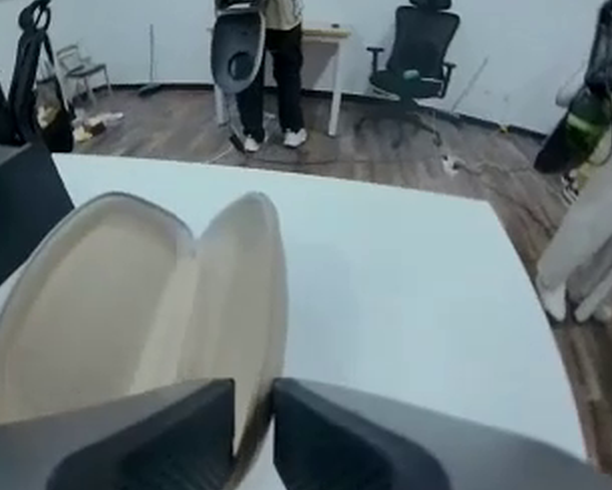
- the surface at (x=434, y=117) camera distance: 2672 millimeters
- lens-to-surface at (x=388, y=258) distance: 252 millimeters
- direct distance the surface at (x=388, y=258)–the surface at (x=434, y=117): 2930 millimeters
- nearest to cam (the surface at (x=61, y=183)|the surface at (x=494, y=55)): the surface at (x=61, y=183)
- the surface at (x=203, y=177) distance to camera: 301 millimeters
